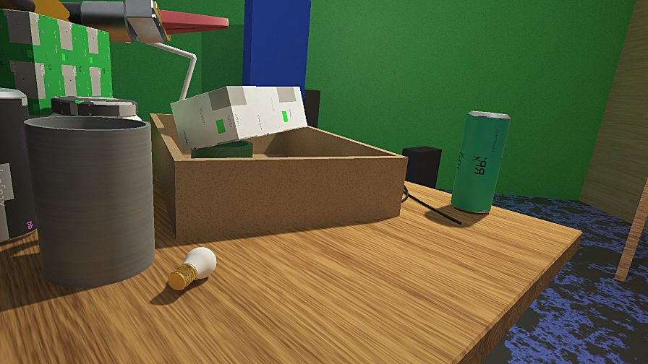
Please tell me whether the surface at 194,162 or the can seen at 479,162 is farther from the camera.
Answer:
The can seen at 479,162
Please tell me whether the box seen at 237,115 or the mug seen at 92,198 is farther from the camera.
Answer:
The box
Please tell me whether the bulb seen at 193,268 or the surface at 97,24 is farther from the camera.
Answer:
The surface at 97,24
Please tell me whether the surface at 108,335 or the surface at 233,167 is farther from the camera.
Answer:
The surface at 233,167
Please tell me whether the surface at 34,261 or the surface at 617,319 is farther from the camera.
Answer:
The surface at 617,319
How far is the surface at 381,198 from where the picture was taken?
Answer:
Around 42.9 centimeters
